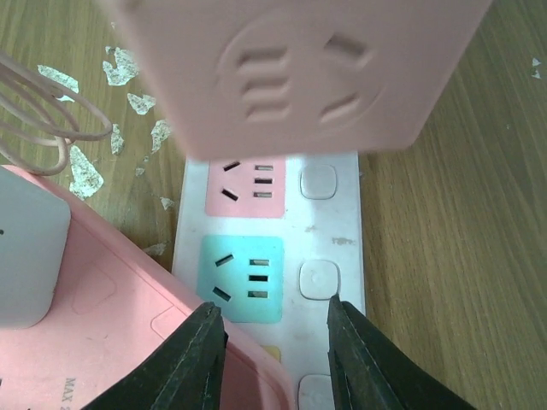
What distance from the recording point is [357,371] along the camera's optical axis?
7.0 centimetres

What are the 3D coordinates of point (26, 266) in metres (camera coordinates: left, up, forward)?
(0.070, -0.017, 0.094)

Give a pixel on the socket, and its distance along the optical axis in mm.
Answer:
(333, 229), 138 mm

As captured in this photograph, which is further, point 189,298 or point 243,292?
point 243,292

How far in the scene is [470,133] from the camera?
7.37 inches

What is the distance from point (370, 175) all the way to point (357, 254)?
0.060 m

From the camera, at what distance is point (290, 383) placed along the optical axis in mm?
109

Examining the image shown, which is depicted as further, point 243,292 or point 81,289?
point 243,292

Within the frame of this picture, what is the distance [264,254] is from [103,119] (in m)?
0.126

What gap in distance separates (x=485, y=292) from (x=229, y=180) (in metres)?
0.133

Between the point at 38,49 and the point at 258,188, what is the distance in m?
0.179

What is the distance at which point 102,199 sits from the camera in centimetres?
17.6

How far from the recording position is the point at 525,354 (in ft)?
0.495

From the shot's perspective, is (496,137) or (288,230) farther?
(496,137)

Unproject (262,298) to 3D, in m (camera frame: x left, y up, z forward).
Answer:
(0.005, -0.036, 0.130)

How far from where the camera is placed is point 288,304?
0.423 feet

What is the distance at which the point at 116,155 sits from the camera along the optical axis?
184 millimetres

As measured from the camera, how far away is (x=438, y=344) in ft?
0.500
